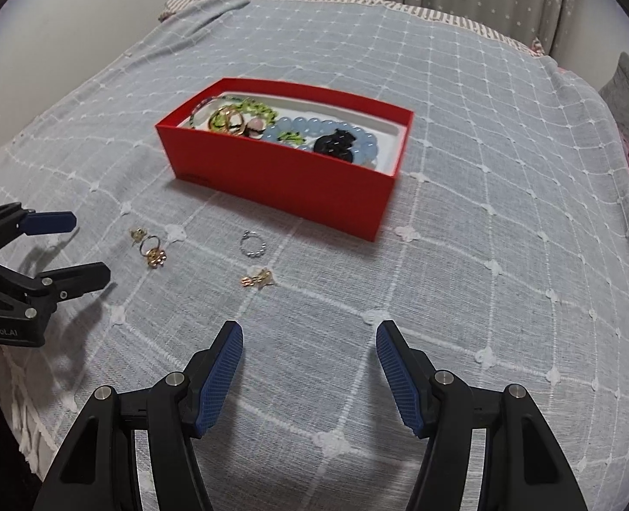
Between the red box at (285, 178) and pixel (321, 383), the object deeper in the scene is the red box at (285, 178).
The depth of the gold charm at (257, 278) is 16.1 centimeters.
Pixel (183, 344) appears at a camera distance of 13.4 centimeters.
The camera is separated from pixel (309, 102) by 20.5 centimeters.
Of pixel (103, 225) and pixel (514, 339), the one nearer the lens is pixel (514, 339).
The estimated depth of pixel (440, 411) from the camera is 6.2 centimeters.
